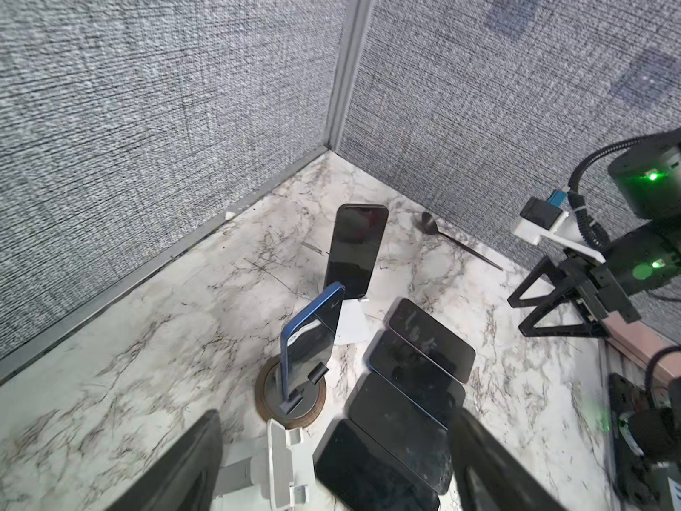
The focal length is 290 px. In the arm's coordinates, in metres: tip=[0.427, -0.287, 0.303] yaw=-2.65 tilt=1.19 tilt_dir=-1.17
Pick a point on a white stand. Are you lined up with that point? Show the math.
White stand: pixel (267, 477)
Going straight down, the gripper lands at: (280, 488)
Error right in the picture ≈ -0.012 m
Error up in the picture ≈ 0.007 m
Picture right, in the arm's axes = (cos(yaw), sin(yaw)) = (cos(-2.65), sin(-2.65)) = (-0.882, -0.472)
Picture up, in the arm's axes = (-sin(yaw), cos(yaw)) = (0.472, -0.882)
Move = error right × picture right + error up × picture up = -0.012 × (-0.882, -0.472) + 0.007 × (0.472, -0.882) = (0.014, -0.001) m
New position = tip + move = (0.427, -0.287) + (0.014, -0.001) = (0.441, -0.288) m
Distance to move = √(0.014² + (-0.001)²) = 0.014 m
Lined up (within 0.02 m)? 0.014 < 0.02, so yes
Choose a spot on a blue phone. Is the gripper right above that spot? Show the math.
Blue phone: pixel (309, 332)
Going straight down, the gripper lands at: (280, 488)
Error right in the picture ≈ 0.008 m
Error up in the picture ≈ 0.096 m
Picture right, in the arm's axes = (cos(yaw), sin(yaw)) = (cos(-2.65), sin(-2.65)) = (-0.882, -0.472)
Picture up, in the arm's axes = (-sin(yaw), cos(yaw)) = (0.472, -0.882)
Move = error right × picture right + error up × picture up = 0.008 × (-0.882, -0.472) + 0.096 × (0.472, -0.882) = (0.038, -0.088) m
New position = tip + move = (0.427, -0.287) + (0.038, -0.088) = (0.465, -0.375) m
Distance to move = √(0.038² + (-0.088)²) = 0.096 m
Lined up (within 0.02 m)? 0.096 ≥ 0.02, so no
